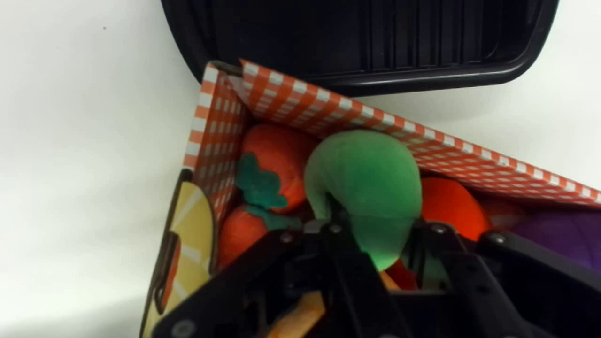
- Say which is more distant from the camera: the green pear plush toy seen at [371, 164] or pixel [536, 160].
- Pixel [536, 160]
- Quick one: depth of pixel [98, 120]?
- 0.225 meters
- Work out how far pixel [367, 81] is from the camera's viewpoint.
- 0.223 meters
